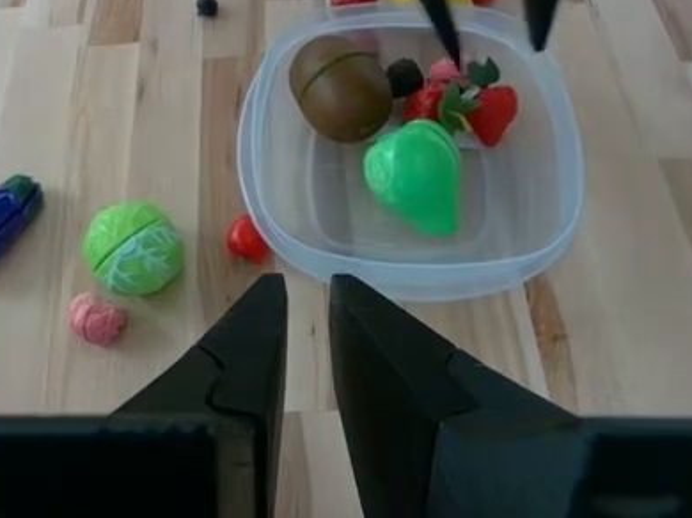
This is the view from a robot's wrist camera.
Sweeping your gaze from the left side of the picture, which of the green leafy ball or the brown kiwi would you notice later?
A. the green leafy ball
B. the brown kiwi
B.
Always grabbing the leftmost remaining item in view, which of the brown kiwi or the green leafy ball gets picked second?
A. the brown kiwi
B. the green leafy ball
A.
